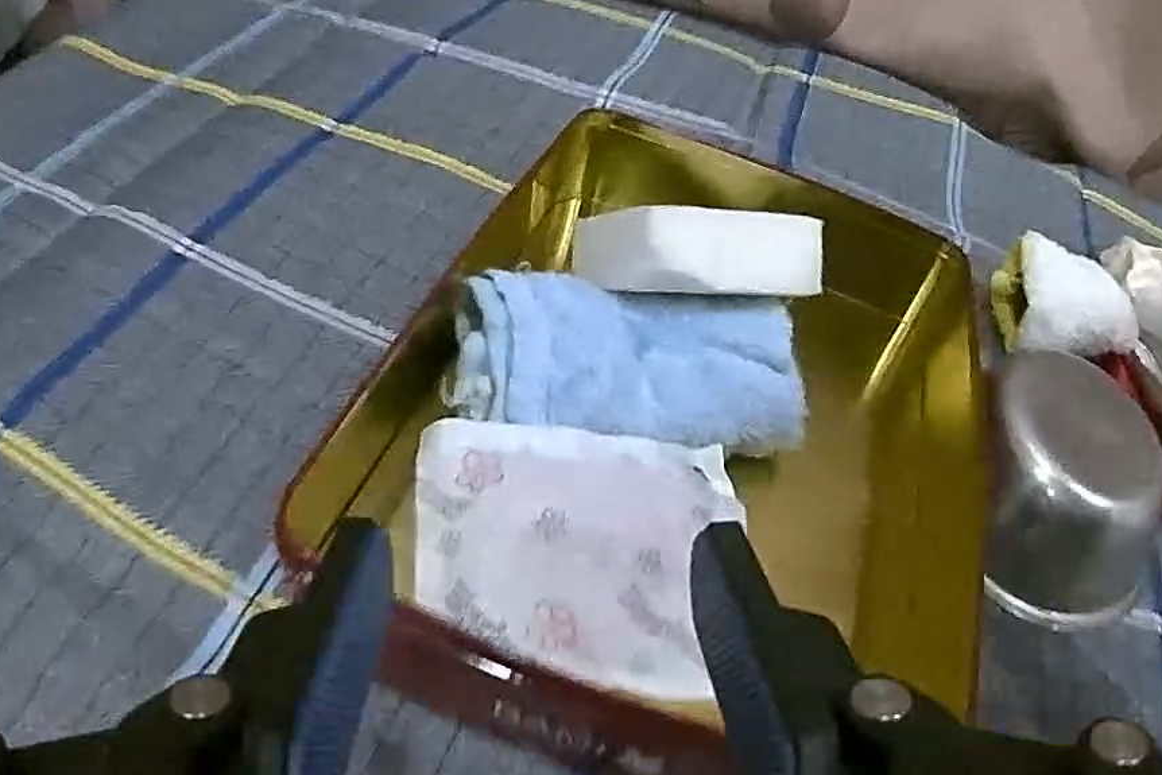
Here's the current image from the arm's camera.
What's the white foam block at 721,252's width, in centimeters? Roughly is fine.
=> To fit around the white foam block at 721,252, the fingers should spread 3 centimeters.
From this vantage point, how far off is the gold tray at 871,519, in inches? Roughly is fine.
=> The gold tray at 871,519 has a depth from the camera of 10 inches.
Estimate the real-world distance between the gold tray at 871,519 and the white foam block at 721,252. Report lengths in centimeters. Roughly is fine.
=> Going straight from the gold tray at 871,519 to the white foam block at 721,252 covers 11 centimeters.
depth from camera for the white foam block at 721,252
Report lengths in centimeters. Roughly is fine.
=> The z-distance from the camera to the white foam block at 721,252 is 26 centimeters.
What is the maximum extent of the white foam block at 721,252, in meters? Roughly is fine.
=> The longest visible dimension of the white foam block at 721,252 is 0.09 meters.
